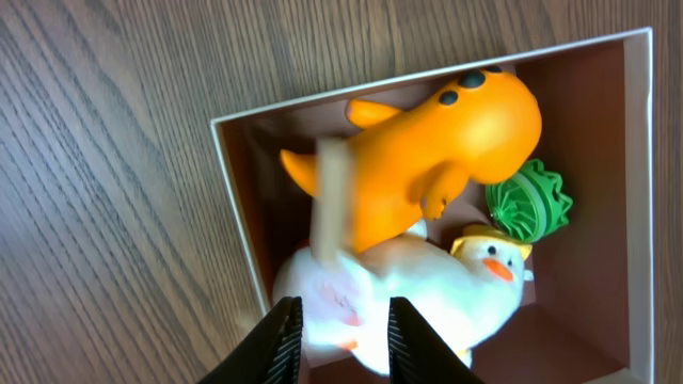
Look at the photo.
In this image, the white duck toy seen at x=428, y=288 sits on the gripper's right.
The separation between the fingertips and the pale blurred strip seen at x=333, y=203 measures eight centimetres.
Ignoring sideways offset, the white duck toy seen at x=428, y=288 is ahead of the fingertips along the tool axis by seven centimetres.
